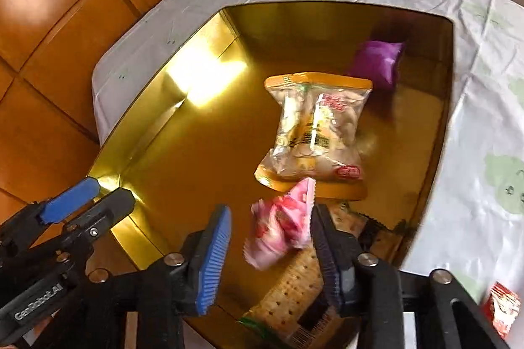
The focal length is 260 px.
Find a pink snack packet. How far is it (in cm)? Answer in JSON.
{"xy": [281, 222], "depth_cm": 14.9}
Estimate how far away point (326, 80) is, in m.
0.184
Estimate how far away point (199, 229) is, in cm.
20.2
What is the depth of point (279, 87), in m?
0.190
